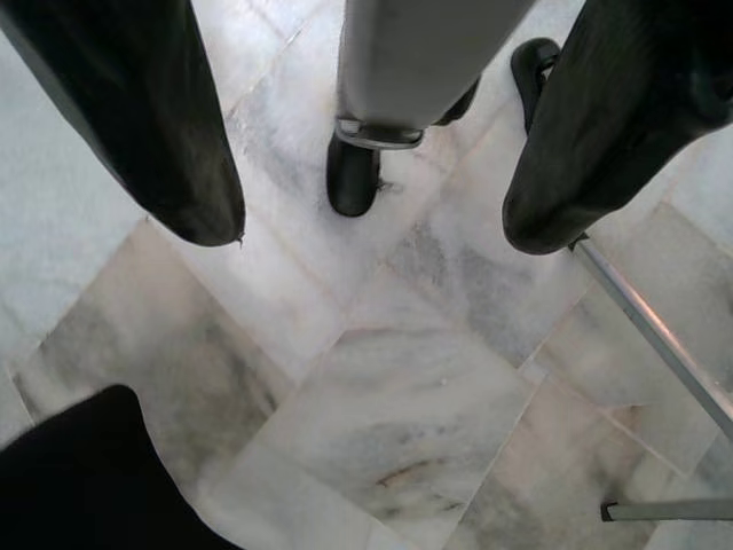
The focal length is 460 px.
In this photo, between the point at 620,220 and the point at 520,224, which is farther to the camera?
the point at 620,220

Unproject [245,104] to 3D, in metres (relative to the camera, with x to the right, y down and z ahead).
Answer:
(-0.163, -0.239, 0.617)

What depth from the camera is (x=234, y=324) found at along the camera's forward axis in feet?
2.153

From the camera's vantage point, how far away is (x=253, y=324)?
2.159 ft

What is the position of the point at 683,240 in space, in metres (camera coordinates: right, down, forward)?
(0.483, -0.064, 0.693)

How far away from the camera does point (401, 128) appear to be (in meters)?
0.305

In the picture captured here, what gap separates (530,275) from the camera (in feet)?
2.236

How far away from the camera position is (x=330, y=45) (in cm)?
61.5

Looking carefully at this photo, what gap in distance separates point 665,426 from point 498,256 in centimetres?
40.3

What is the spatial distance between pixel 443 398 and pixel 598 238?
33.3 cm

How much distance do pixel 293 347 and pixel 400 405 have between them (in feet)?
0.599

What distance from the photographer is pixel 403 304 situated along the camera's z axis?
67.1 cm

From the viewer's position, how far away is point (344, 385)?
2.232 ft

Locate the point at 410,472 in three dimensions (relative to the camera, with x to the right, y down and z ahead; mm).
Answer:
(68, 297, 711)

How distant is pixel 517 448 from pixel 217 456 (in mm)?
462

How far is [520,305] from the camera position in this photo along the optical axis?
2.253 ft

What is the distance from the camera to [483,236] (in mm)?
667

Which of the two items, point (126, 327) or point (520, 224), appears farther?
point (126, 327)

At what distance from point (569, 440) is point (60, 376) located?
0.775m

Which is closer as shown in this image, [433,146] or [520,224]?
[520,224]

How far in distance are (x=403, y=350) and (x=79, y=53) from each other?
0.638 metres

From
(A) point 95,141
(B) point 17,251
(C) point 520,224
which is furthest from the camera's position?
(B) point 17,251

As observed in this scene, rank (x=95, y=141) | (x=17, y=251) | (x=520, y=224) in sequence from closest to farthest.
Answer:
1. (x=95, y=141)
2. (x=520, y=224)
3. (x=17, y=251)
